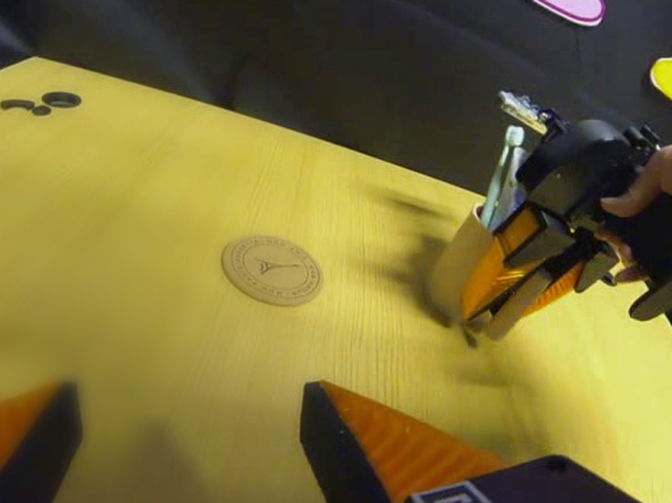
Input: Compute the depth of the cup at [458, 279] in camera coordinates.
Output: 16.3 in.
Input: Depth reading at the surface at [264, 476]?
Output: 9.5 in.
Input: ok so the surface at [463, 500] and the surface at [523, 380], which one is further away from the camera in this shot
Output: The surface at [523, 380].
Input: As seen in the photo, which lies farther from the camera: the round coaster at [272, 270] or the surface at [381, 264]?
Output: The surface at [381, 264].
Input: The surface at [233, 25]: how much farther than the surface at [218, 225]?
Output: 4.3 in.
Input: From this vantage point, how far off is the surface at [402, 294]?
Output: 17.2 in.
